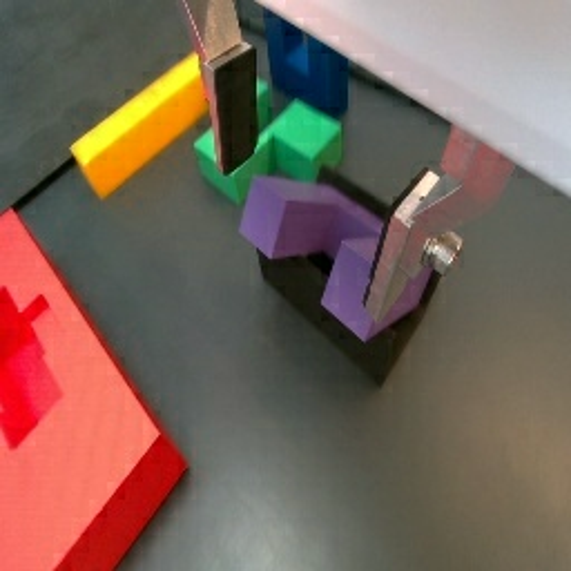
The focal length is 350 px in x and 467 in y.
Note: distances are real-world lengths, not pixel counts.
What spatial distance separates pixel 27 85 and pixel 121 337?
267mm

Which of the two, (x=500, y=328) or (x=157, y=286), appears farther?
(x=157, y=286)

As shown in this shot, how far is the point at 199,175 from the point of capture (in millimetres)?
375

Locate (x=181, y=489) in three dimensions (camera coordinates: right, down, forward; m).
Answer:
(-0.065, 0.101, 0.232)

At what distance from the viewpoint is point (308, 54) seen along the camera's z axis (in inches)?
14.04

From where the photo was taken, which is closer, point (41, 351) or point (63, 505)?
point (63, 505)

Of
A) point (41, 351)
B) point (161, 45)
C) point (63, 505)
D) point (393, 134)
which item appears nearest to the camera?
point (63, 505)

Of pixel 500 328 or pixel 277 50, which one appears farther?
pixel 277 50

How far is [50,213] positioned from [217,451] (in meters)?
0.29

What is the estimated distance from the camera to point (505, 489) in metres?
0.21

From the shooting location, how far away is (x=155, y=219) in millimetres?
353

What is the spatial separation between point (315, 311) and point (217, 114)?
140 millimetres

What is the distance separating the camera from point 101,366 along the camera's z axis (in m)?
0.22

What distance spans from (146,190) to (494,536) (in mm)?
370

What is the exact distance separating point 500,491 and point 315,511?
0.366 ft

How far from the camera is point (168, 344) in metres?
0.28

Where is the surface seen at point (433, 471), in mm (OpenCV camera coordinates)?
(97, 87, 218)

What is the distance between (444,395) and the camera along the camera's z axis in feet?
0.78

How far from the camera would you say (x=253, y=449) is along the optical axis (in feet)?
0.78

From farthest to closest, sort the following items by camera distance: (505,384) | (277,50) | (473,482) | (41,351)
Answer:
(277,50) > (41,351) > (505,384) > (473,482)

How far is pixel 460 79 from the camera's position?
0.207 feet

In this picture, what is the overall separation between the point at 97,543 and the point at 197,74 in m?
0.36

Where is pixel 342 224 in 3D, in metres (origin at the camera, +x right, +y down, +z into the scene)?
(0.047, -0.035, 0.256)
